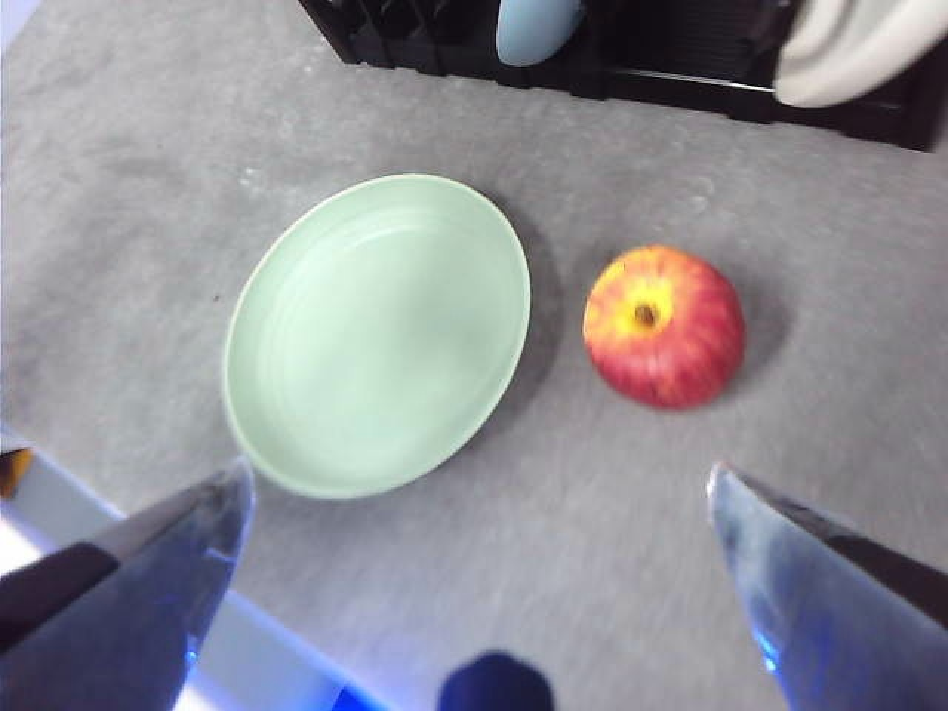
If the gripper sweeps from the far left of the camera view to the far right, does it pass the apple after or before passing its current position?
after

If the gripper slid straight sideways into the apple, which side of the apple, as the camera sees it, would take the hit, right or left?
left

